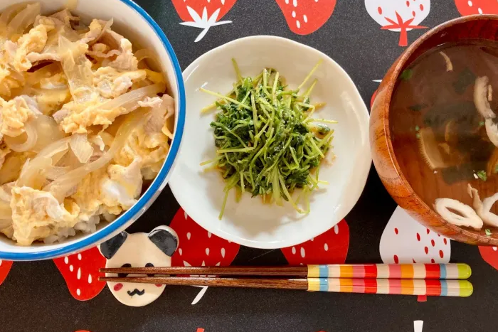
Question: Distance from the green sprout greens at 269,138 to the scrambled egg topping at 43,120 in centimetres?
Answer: 12.3 centimetres

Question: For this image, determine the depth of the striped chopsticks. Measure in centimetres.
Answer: 36.7 centimetres

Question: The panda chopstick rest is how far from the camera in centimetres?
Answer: 36.8 centimetres

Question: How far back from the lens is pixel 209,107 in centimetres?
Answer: 38.1 centimetres

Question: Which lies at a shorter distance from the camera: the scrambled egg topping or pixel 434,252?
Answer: the scrambled egg topping

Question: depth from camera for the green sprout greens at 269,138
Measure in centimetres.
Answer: 36.4 centimetres

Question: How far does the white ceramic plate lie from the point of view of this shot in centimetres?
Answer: 37.4 centimetres

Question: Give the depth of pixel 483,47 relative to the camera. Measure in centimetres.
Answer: 35.7 centimetres

